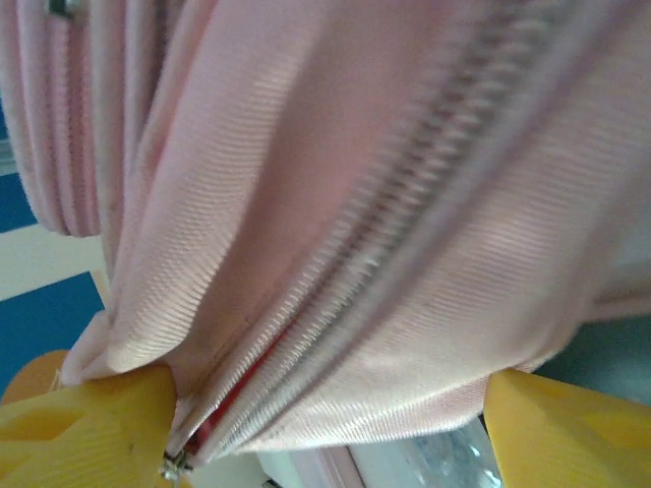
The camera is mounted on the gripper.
<question>How much farther from the camera is the surface at (26, 236) than the surface at (85, 430) in cm? Digits only.</question>
<answer>61.2</answer>
<question>For this image, is the camera closer to the surface at (418, 337) or not, when compared with the surface at (374, 35)?</question>
<answer>no</answer>
<question>the depth at the surface at (209, 313) in cm? Digits only.</question>
<answer>8.4</answer>
<question>How far would I have to move to get from the surface at (85, 430) to the surface at (418, 337) in a straight line in cm? Digits only.</question>
<answer>6.2</answer>
